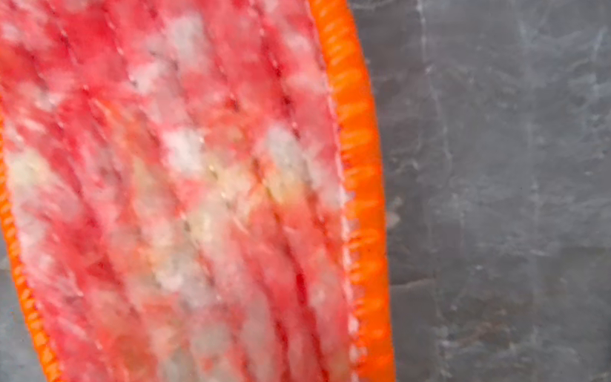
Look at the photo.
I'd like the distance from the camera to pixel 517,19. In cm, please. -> It's roughly 9.0 cm from the lens.
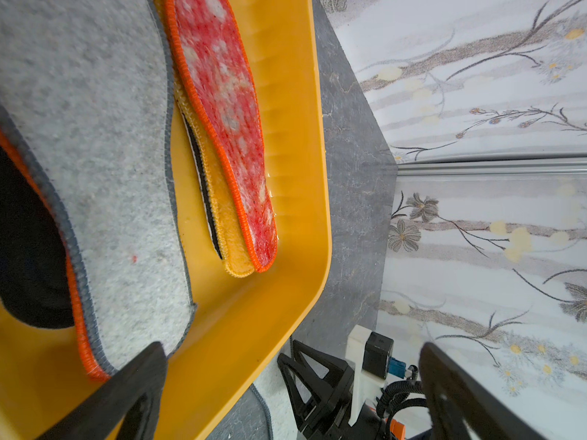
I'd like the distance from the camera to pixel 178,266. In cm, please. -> It's roughly 16.5 cm from the lens.
